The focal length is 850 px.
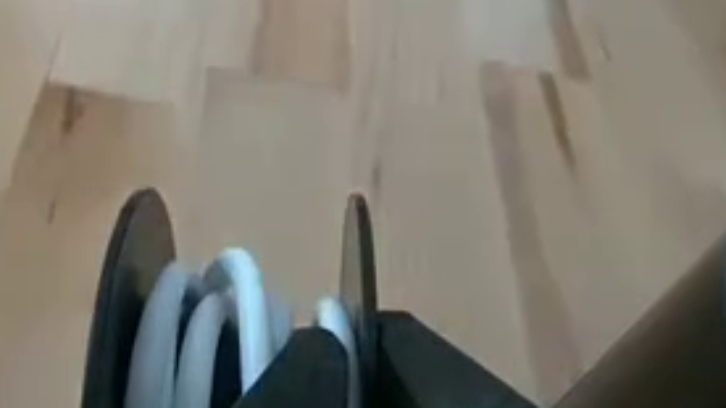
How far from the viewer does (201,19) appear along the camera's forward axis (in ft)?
0.861

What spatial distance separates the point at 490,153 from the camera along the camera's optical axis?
26.1 centimetres

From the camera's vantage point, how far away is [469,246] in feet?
0.762

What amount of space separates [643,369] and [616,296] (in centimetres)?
9.1

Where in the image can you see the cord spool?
(209, 369)

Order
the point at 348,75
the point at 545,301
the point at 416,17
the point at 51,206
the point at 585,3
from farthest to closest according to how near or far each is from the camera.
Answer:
the point at 585,3, the point at 416,17, the point at 348,75, the point at 545,301, the point at 51,206

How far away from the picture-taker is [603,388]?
0.162 metres

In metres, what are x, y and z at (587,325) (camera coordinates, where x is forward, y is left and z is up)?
(0.226, -0.057, -0.031)

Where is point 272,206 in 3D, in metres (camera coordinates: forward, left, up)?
(0.220, 0.024, -0.001)

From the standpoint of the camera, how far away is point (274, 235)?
21.3 cm

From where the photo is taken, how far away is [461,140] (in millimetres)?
261

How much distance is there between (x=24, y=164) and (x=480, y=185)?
0.126 meters

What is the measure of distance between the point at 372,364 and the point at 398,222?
0.463 feet

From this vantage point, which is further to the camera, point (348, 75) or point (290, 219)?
point (348, 75)

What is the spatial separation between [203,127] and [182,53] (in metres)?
0.032

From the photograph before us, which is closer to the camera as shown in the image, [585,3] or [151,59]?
[151,59]

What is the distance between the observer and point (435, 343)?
9.4 cm

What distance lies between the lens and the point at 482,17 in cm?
31.1
